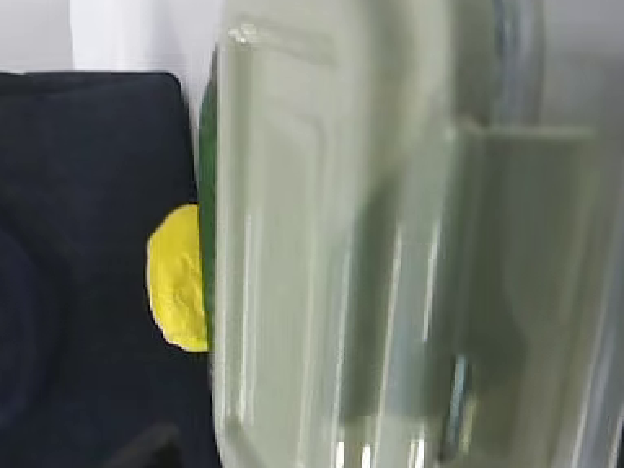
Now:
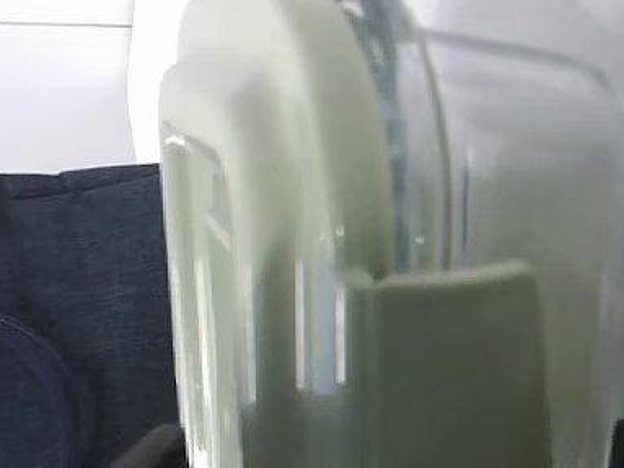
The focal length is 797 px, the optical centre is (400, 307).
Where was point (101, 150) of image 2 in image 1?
[38, 60]
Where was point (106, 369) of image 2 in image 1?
[73, 271]
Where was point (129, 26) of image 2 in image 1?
out of view
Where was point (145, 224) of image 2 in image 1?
[114, 132]
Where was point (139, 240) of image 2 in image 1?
[107, 147]
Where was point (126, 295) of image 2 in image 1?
[93, 201]
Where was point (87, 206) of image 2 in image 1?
[54, 109]
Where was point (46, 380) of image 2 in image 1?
[13, 277]
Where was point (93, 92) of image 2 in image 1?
out of view
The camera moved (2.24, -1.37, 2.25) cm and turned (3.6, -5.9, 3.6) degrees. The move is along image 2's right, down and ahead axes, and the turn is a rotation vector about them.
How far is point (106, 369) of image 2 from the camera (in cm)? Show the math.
Same point in image 1: (73, 271)
Lens distortion: small
Corrected for the turn = (73, 271) rotated by (-3.6, 5.9, -3.6) degrees = (165, 339)
Disparity in x = 165 - 106 = 59 px
Pixels from centre = 165 - 400 = -235 px
Depth = (focal length · move right - pixels from centre · move ahead) / disparity = (797 · 2.24 - (-235) · 2.25) / 59 = (1785.28 - (-528.75)) / 59 = 2314.03 / 59 = 39.2 cm
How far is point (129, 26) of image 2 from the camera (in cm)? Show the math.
Same point in image 1: out of view, so can't triangulate
Depth ≈ 74.1 cm
